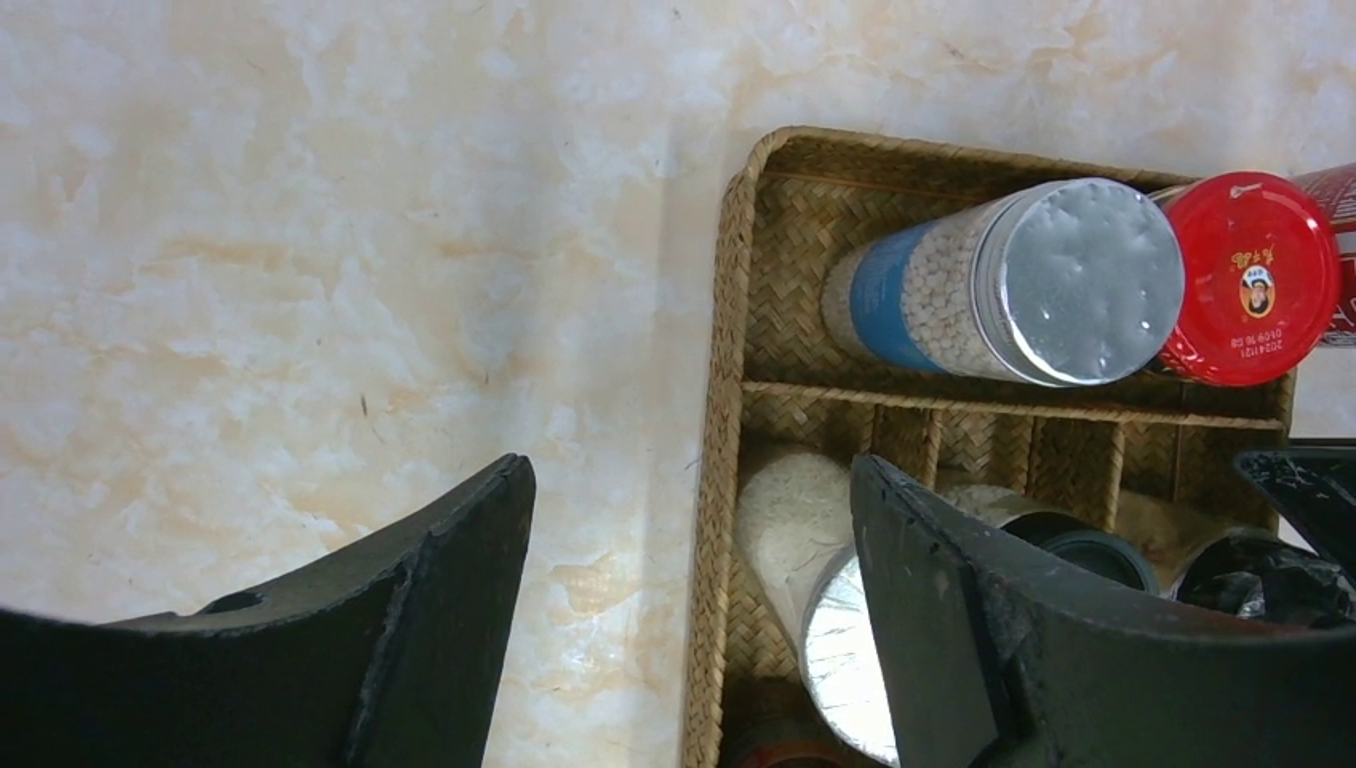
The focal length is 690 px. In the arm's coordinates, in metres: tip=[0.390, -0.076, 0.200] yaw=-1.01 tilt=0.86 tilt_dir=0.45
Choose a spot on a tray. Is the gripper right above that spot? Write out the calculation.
Tray: at (830, 188)
Spot straight below the gripper: (639, 419)
Offset right in the image ≈ 0.091 m
Offset up in the image ≈ 0.112 m
Image right, in the arm's axes = (cos(yaw), sin(yaw)) = (cos(-1.01), sin(-1.01)) = (0.532, -0.847)
Image up, in the arm's axes = (-sin(yaw), cos(yaw)) = (0.847, 0.532)
Move = offset right · image right + offset up · image up = 0.091 · (0.532, -0.847) + 0.112 · (0.847, 0.532) = (0.143, -0.017) m
New position = tip + move = (0.390, -0.076) + (0.143, -0.017) = (0.533, -0.093) m
Length of the move = √(0.143² + (-0.017)²) = 0.144 m
Lined up (within 0.02 m)? 0.144 ≥ 0.02, so no
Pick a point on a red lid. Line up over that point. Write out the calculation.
Red lid: at (1254, 232)
Spot straight below the gripper: (639, 419)
Offset right in the image ≈ 0.179 m
Offset up in the image ≈ 0.066 m
Image right, in the arm's axes = (cos(yaw), sin(yaw)) = (cos(-1.01), sin(-1.01)) = (0.532, -0.847)
Image up, in the arm's axes = (-sin(yaw), cos(yaw)) = (0.847, 0.532)
Move = offset right · image right + offset up · image up = 0.179 · (0.532, -0.847) + 0.066 · (0.847, 0.532) = (0.151, -0.117) m
New position = tip + move = (0.390, -0.076) + (0.151, -0.117) = (0.541, -0.193) m
Length of the move = √(0.151² + (-0.117)²) = 0.191 m
Already lined up (within 0.02 m)? 0.191 ≥ 0.02, so no
